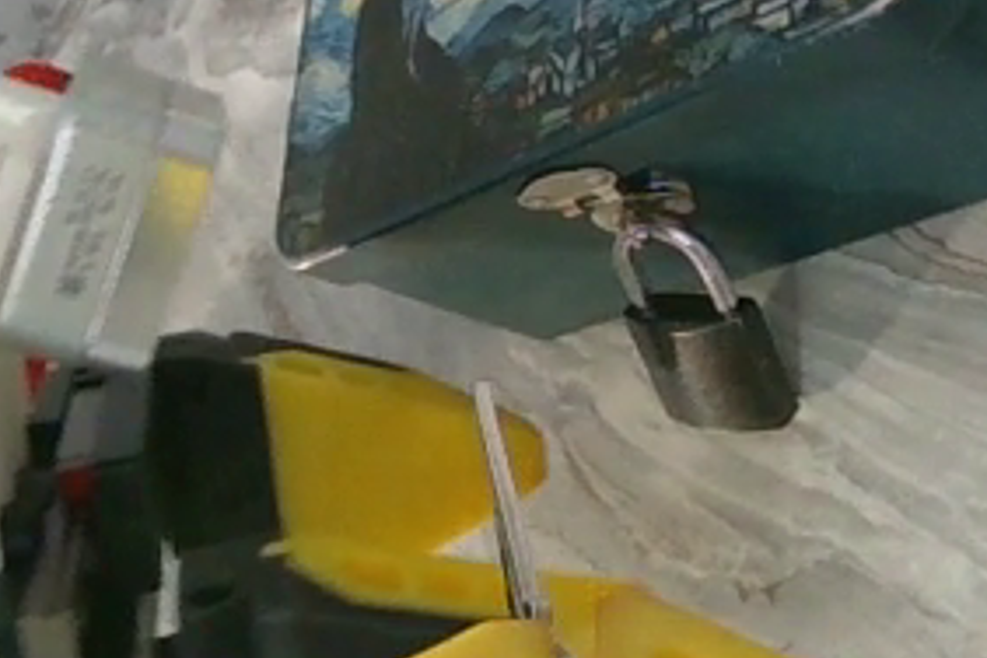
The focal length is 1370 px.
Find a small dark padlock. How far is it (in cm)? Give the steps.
Position in the image: (708, 348)
Opposite edges: (642, 352), (754, 304)
Size in the image = √((754 − 642)² + (352 − 304)²) = 122 px
Real size ≈ 2.6 cm
Depth = focal length × real size ÷ size in the image = 1370 × 2.6 ÷ 122 = 29.2 cm
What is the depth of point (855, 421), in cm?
27.6
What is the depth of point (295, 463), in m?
0.271
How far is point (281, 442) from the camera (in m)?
0.270
